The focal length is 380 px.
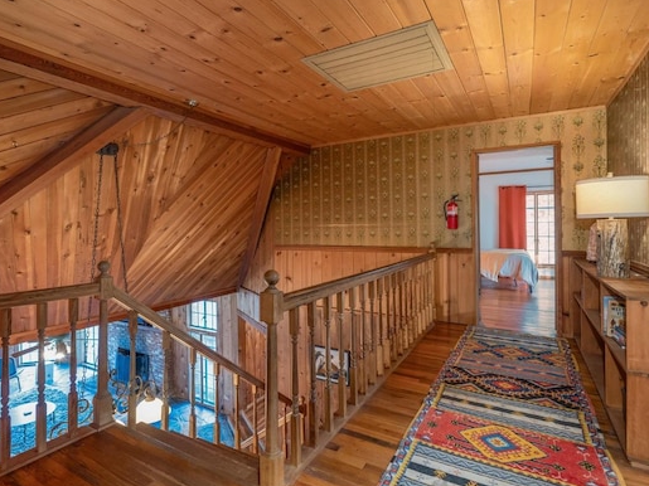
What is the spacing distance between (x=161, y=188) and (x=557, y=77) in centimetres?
367

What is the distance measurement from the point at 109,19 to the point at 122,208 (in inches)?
86.3

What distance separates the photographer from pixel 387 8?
1991 mm

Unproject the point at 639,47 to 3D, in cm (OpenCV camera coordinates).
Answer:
(201, -126, 259)

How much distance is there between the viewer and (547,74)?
120 inches

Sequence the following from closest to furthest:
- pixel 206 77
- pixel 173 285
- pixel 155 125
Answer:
pixel 206 77
pixel 155 125
pixel 173 285

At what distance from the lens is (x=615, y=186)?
8.27 feet

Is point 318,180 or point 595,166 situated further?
point 318,180

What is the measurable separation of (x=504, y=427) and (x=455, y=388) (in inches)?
20.7

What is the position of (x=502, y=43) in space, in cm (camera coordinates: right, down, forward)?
(111, -126, 248)

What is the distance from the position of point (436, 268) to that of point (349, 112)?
2.13m

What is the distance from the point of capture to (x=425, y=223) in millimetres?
4775

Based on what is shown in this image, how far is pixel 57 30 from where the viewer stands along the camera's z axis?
1968 mm

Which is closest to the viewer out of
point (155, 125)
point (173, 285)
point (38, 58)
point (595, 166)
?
point (38, 58)

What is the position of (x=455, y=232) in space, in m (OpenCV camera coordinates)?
(1.52, -0.13, 4.61)

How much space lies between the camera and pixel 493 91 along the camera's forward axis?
339 cm

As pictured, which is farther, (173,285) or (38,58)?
(173,285)

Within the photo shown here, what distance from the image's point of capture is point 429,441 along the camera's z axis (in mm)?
2210

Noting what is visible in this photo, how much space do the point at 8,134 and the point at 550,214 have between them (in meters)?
9.67

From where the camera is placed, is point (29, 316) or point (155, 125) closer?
point (155, 125)

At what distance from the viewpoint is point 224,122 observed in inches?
146

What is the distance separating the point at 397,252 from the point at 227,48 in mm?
3324

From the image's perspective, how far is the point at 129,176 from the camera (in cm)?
347
